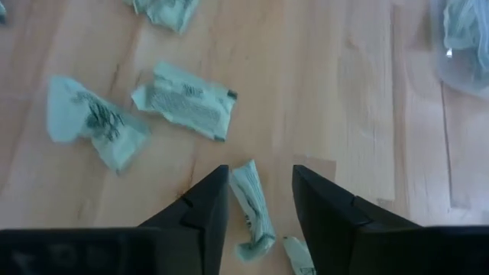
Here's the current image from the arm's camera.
**In the wrist camera image, what side-to-side and up-down translation aligns the tool tip with the pale green Stevia packet at x=245, y=183?**
Left by 0.9 centimeters; down by 1.8 centimeters.

